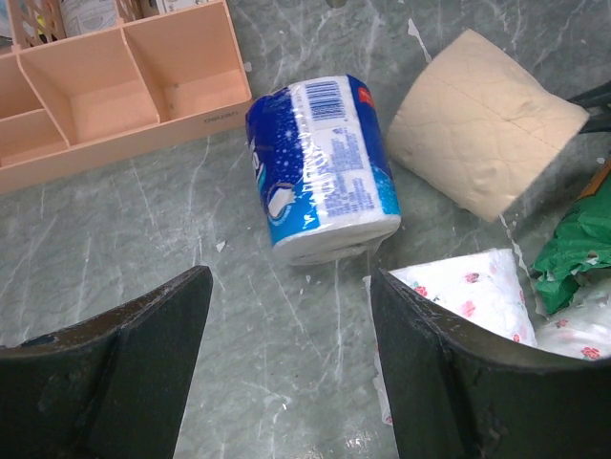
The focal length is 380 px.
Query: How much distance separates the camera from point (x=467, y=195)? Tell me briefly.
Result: Roughly 296 mm.
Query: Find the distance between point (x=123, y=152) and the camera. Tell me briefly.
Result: Roughly 346 mm from the viewpoint.
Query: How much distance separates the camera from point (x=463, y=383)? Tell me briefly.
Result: I'd estimate 61 mm.
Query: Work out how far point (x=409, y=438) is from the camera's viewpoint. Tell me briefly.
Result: Depth: 92 mm.
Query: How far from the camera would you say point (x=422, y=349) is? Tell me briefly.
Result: Maybe 82 mm.
